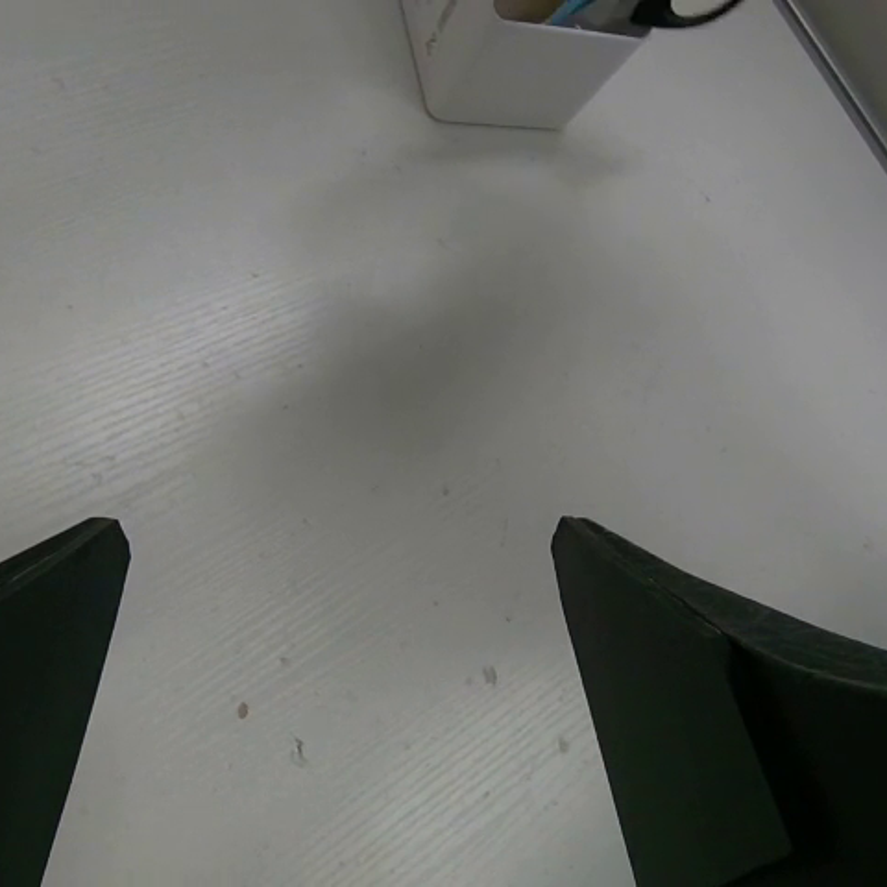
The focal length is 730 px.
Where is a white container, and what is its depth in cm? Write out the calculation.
Pixel: (490, 69)
Endpoints: (414, 57), (615, 71)
Apparent size = sqrt((615 - 414)^2 + (71 - 57)^2) = 201 px
Real size: about 10.4 cm
Distance from the camera = focal length * real size / apparent size = 730 * 10.4 / 201 = 37.8 cm
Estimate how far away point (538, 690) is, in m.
0.32
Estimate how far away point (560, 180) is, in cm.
40.6
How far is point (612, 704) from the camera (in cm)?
11.7
